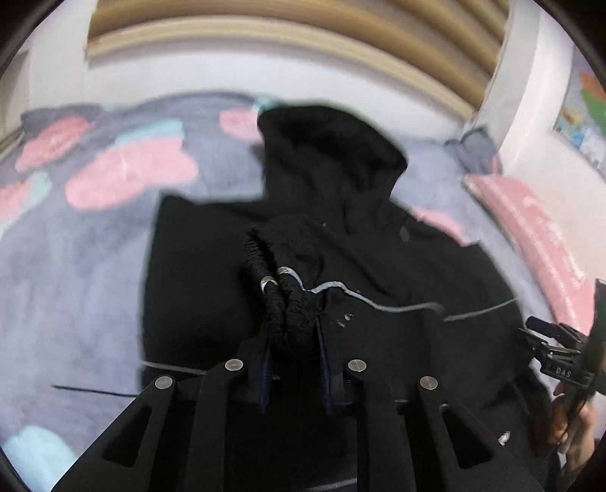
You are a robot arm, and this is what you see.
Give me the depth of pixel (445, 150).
67.8 cm
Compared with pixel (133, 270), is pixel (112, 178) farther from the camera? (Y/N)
Y
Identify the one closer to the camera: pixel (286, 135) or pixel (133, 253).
Pixel (133, 253)
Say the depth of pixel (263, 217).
23.3 cm
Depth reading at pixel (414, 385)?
6.9 cm
